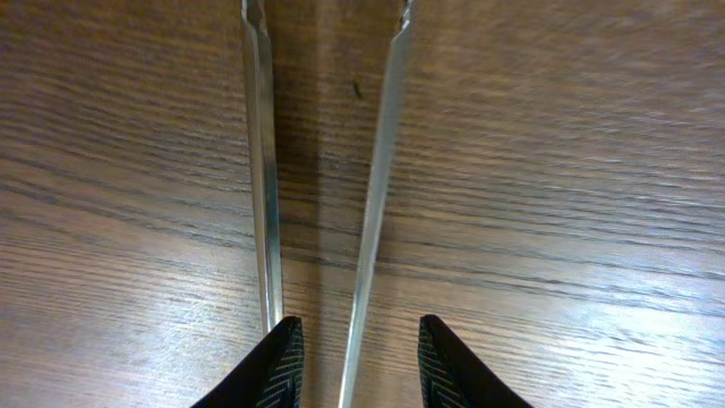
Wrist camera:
Moving straight along its axis, the tool tip reaches the level of the thin metal utensil near [389, 115] after 3.0 cm.
Taken left-right from the claw, the thin metal utensil near [389, 115] is located 0.8 cm to the right.
In the wrist camera image, pointing straight at the thin metal utensil near [389, 115] requires the gripper to move up.
